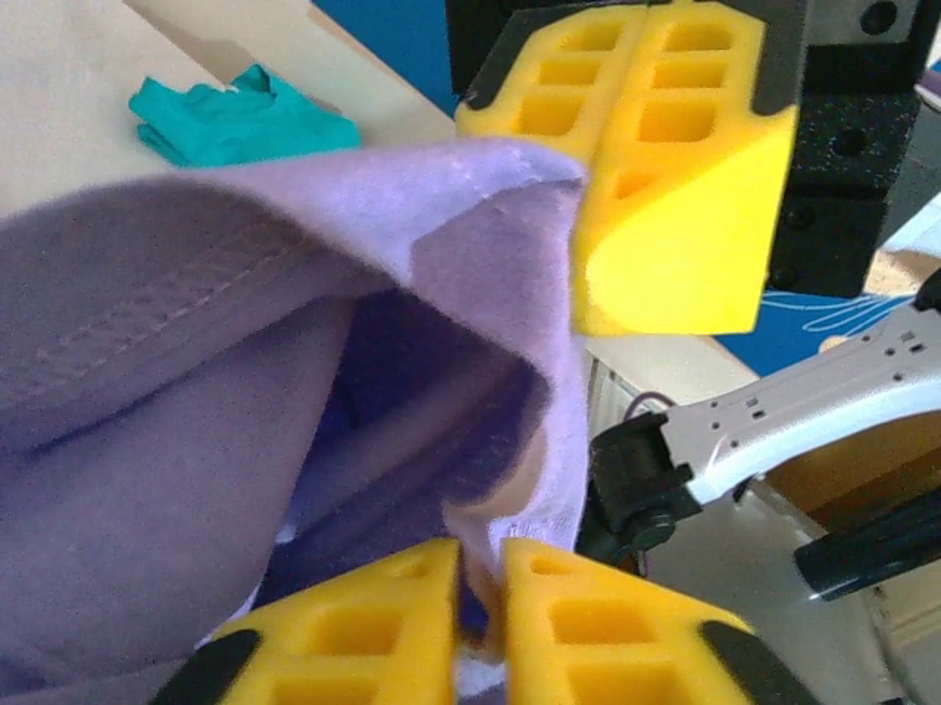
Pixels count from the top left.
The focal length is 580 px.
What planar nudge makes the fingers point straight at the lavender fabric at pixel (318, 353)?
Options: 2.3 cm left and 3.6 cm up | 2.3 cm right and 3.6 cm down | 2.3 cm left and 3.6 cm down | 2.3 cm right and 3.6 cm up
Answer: 2.3 cm left and 3.6 cm up
